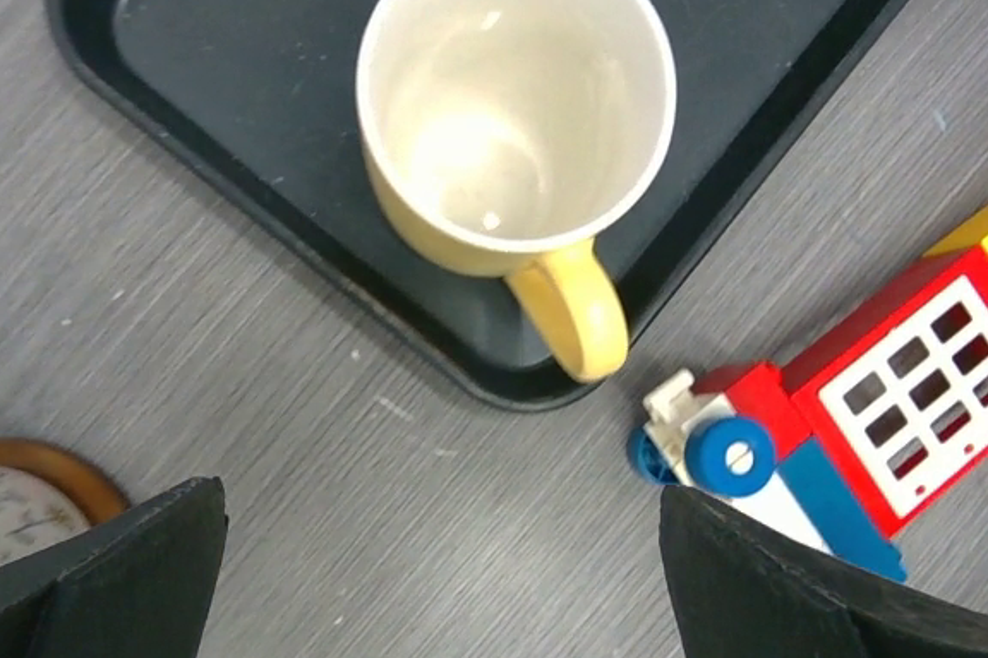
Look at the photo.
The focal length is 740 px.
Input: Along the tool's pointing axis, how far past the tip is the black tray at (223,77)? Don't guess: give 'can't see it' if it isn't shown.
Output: around 18.9 cm
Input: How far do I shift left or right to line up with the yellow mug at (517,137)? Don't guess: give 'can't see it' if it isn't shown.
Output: right: 2.7 cm
